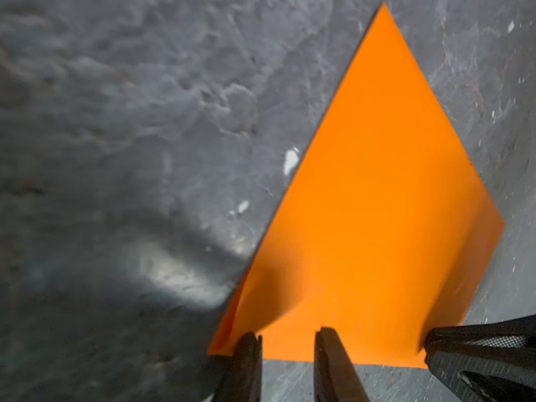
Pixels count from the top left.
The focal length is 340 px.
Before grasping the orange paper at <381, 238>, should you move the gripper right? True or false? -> True.
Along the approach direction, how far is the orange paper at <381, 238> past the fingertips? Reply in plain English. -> Estimated 0.040 m.
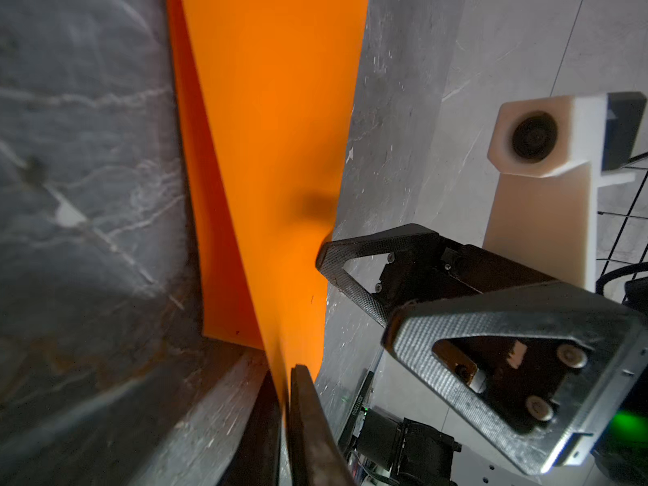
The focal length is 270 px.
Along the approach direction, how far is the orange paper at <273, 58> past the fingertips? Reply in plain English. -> Estimated 0.025 m.
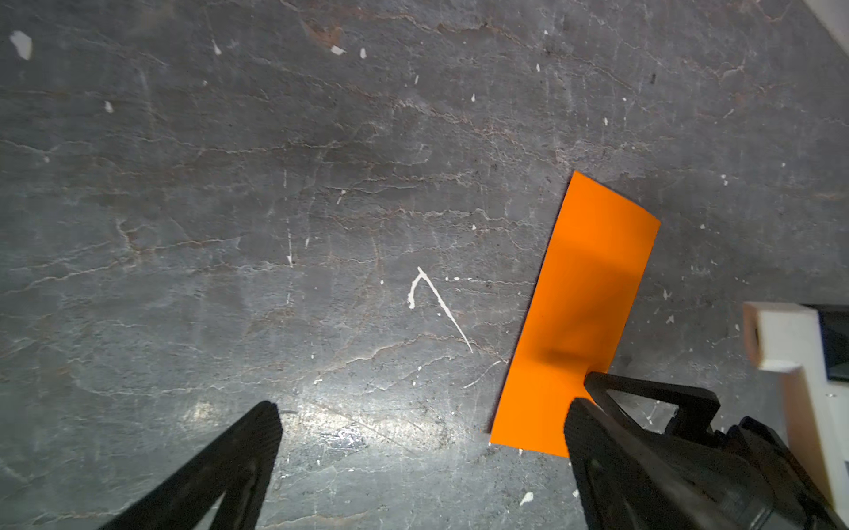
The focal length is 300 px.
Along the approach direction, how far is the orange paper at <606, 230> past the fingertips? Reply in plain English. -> Estimated 0.160 m.
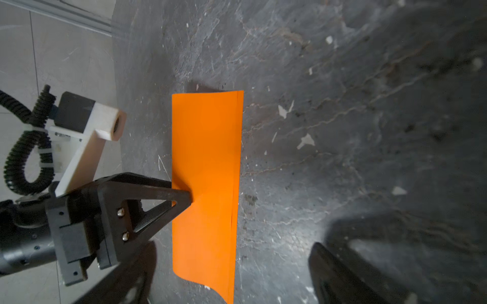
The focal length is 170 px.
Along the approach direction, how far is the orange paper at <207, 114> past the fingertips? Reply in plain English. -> Estimated 0.104 m.
